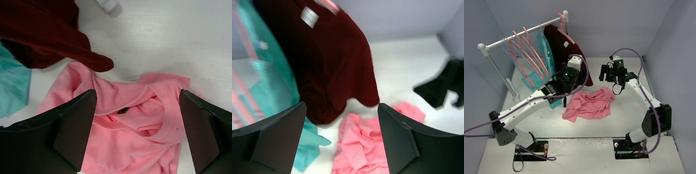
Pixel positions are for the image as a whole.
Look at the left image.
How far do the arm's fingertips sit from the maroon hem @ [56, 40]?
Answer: Close to 0.107 m.
